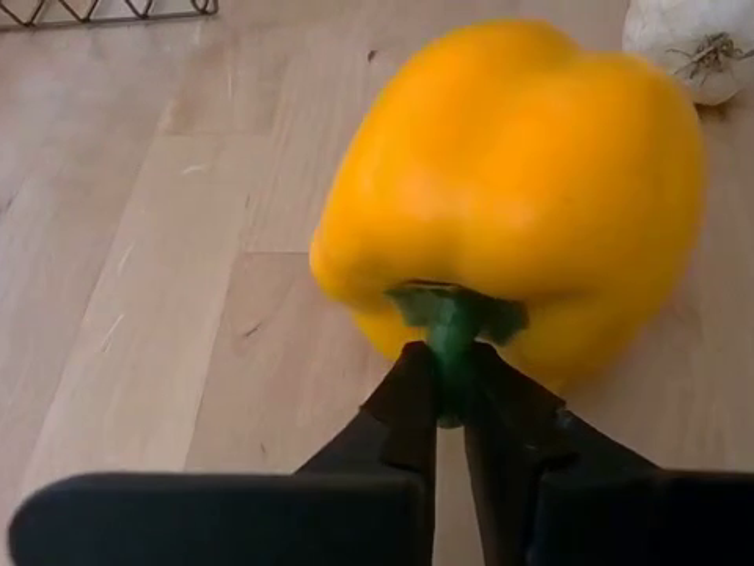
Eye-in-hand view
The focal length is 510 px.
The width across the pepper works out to 81 millimetres.
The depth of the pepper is 81 millimetres.
